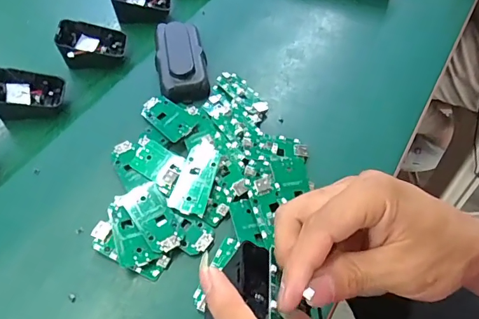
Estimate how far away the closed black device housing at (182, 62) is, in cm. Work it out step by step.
Endpoints: (174, 21), (186, 102)
Real span ≈ 8.8 cm
Span in pixels = √((186 - 174)² + (102 - 21)²) = 82 px
Focal length ≈ 420 px
Depth = focal length × real span / span in pixels = 420 × 8.8 / 82 = 45.1 cm
